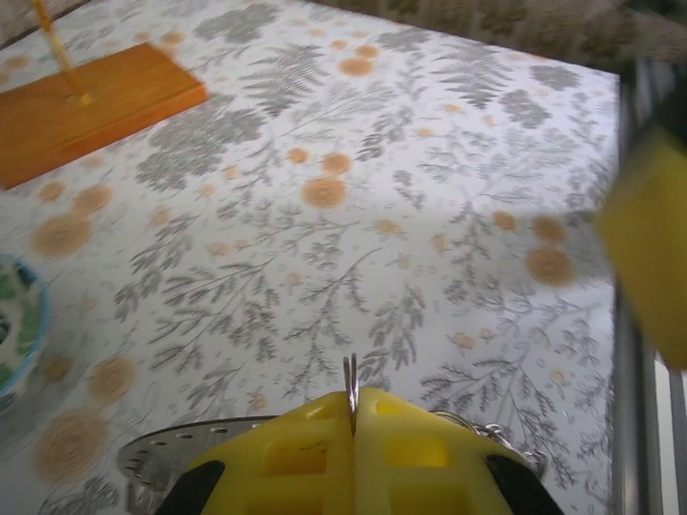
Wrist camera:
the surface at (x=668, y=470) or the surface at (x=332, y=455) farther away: The surface at (x=668, y=470)
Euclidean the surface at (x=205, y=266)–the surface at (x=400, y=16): 51.1 centimetres
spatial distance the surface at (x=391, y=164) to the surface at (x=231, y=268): 18.4 centimetres
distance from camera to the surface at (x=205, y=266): 32.7 centimetres
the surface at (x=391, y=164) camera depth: 40.6 centimetres
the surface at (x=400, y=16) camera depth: 62.3 centimetres
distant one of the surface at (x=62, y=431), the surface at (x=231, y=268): The surface at (x=231, y=268)
